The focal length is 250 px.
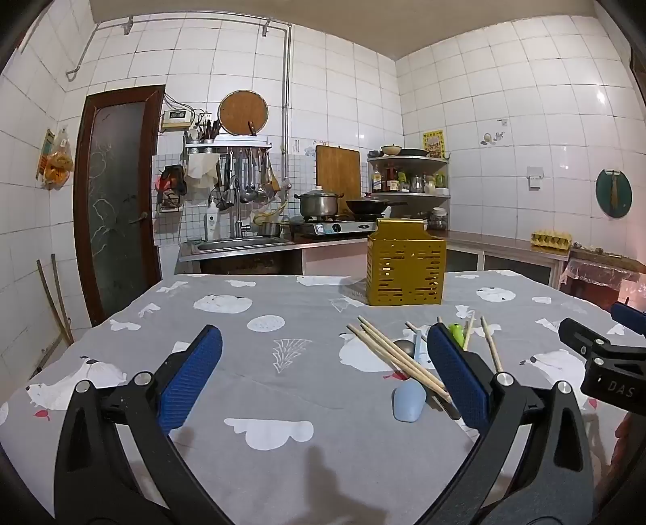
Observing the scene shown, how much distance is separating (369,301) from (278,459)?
0.366 meters

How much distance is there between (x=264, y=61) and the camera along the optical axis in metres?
1.497

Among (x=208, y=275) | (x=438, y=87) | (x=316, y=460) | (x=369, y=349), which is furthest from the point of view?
(x=438, y=87)

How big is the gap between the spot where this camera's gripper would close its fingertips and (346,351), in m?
0.208

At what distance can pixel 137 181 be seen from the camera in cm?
125.3

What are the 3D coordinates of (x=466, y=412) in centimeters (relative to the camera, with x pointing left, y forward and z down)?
(-4.8, 6.1, 5.2)

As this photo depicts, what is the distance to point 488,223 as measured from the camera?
1725mm

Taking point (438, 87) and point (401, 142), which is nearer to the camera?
point (438, 87)

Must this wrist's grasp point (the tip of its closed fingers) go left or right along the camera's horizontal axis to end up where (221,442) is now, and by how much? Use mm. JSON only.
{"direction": "left", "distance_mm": 86}

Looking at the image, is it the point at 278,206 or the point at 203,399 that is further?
the point at 278,206

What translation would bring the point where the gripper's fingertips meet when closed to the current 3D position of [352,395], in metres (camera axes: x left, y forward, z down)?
(-0.031, 0.098, 0.108)

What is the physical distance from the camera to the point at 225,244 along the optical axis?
135.9cm

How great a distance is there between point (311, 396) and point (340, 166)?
1.977 metres

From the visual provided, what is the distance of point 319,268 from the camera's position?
55.33 inches

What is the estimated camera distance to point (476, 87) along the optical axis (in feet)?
4.897

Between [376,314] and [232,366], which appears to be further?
[376,314]

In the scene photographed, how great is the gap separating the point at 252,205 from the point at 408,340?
1521 millimetres

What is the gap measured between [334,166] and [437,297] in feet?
5.596

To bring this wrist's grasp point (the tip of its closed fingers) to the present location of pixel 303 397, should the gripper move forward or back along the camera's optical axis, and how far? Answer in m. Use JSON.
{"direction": "forward", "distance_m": 0.096}

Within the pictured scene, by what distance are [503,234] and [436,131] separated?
1140 millimetres

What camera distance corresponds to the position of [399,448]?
0.154 m

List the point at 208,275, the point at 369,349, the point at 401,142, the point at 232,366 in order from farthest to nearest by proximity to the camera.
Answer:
the point at 401,142
the point at 208,275
the point at 369,349
the point at 232,366

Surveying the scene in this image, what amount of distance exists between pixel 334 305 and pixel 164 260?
144.2cm

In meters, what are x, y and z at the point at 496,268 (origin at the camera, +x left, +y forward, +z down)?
(-1.051, 1.248, 0.069)

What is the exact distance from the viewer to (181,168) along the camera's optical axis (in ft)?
4.285

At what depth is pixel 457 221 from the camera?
1986mm

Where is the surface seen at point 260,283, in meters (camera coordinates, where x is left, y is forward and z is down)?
(0.155, 0.604, 0.064)
